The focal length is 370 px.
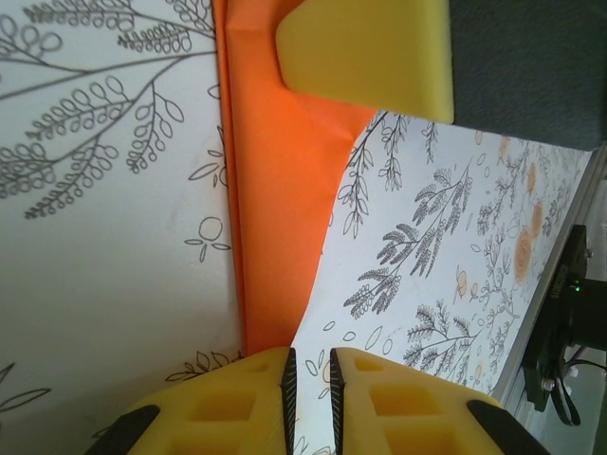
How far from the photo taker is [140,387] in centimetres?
7.4

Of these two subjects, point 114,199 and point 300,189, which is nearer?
point 114,199

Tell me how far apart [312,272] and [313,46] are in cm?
5.6

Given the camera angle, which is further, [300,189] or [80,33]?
[300,189]

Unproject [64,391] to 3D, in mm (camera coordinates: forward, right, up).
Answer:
(65, -43, -29)

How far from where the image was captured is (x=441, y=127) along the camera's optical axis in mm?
158

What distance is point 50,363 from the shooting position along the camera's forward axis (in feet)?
0.21

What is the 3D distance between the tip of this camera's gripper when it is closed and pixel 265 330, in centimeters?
1.5

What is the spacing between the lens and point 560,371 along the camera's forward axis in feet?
1.03

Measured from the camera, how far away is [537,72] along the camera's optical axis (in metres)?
0.07

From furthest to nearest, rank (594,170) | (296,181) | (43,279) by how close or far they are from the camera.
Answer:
1. (594,170)
2. (296,181)
3. (43,279)

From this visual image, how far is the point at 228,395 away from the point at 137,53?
0.07 metres

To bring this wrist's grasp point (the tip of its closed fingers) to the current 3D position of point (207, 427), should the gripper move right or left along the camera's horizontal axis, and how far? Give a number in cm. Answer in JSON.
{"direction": "left", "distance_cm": 1.8}

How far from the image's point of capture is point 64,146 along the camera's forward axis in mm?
62

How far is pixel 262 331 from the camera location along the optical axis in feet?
0.31

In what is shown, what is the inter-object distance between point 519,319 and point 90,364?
28.6 centimetres

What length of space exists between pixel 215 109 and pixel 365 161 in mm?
57

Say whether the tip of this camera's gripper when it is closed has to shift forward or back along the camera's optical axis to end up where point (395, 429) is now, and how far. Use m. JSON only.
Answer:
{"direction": "back", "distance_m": 0.037}

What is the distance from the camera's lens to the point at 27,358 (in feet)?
0.20

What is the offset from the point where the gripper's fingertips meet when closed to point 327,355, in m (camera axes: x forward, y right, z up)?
(0.022, 0.005, -0.006)

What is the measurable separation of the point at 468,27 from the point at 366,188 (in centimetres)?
6.4

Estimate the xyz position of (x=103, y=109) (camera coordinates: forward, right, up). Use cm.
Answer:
(6.6, -3.6, 2.1)

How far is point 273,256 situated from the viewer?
0.303 ft

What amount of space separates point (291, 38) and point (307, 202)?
0.04m

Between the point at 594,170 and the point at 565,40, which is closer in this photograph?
the point at 565,40

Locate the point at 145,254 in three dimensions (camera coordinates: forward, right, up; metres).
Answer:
(0.073, -0.032, -0.005)

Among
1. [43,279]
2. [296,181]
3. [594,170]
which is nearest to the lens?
[43,279]
